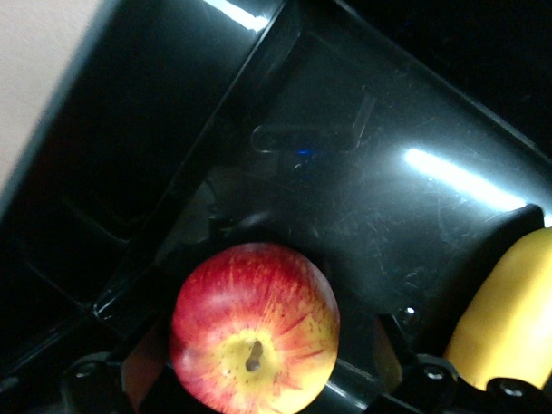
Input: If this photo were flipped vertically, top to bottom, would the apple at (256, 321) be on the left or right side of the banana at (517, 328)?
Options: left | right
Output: left
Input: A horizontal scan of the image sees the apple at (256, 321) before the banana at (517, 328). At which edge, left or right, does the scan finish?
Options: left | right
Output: right
